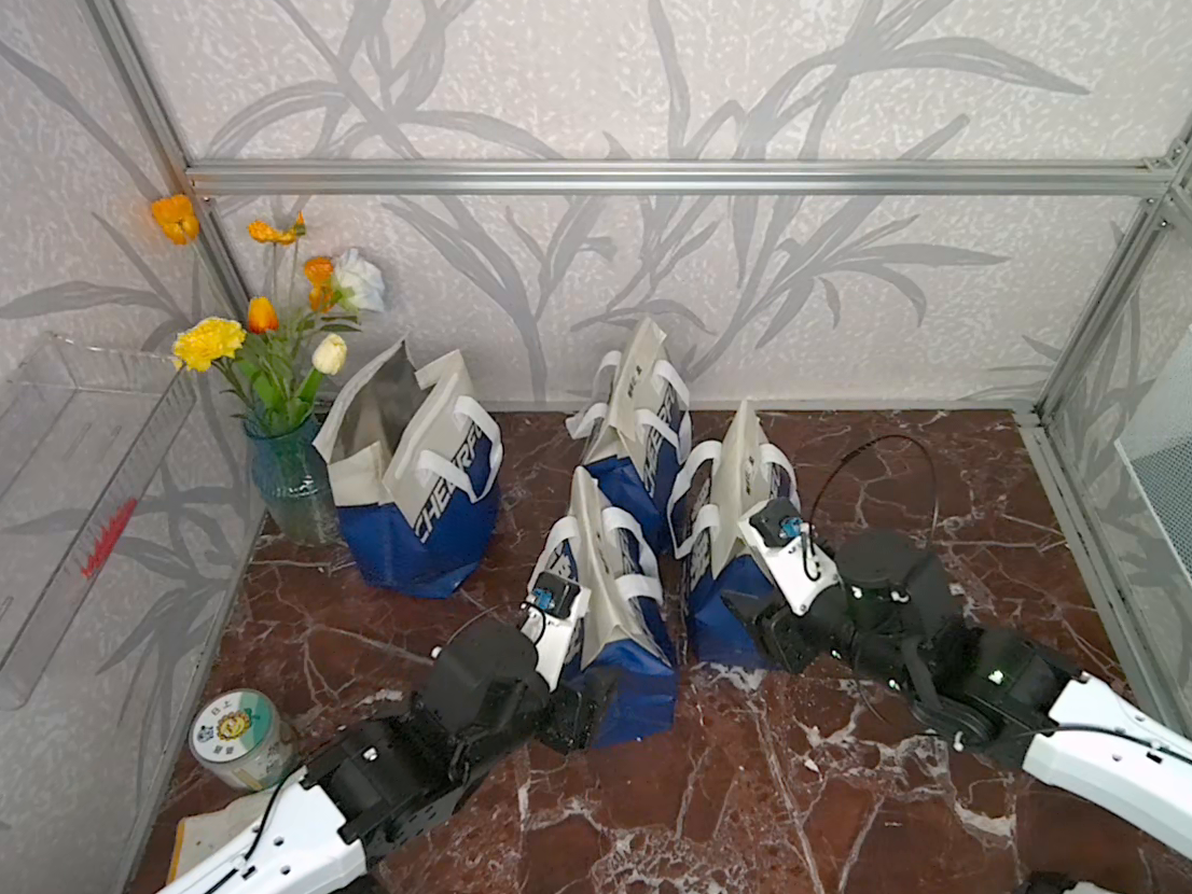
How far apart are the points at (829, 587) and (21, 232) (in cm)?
80.2
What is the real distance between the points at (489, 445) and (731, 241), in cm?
42.4
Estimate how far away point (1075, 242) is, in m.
1.057
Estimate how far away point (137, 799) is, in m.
0.895
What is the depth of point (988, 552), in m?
1.071
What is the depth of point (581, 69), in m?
0.890
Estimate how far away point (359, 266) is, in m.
1.008
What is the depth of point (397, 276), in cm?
108.5
